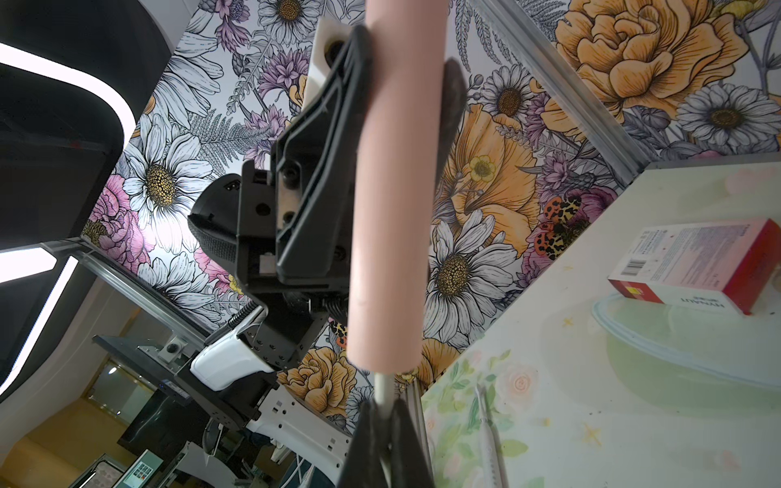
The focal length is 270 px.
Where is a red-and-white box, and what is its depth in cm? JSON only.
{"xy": [703, 266], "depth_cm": 32.5}
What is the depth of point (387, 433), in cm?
8.0
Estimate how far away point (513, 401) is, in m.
0.468
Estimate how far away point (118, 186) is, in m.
0.695
